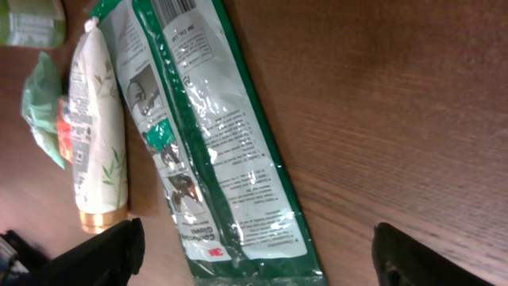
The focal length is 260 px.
Q: I need the 3D location of the teal packet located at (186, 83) in the camera's coordinate frame (x forward, y left, z up). What is it in cm?
A: 20.1, 5.1, 4.6
Q: Relative to the point where the closed fingertips meet, find the position of the green-lidded jar along the camera axes x forward, y left, z up. Give the answer in cm.
A: 16.2, 22.0, 15.8
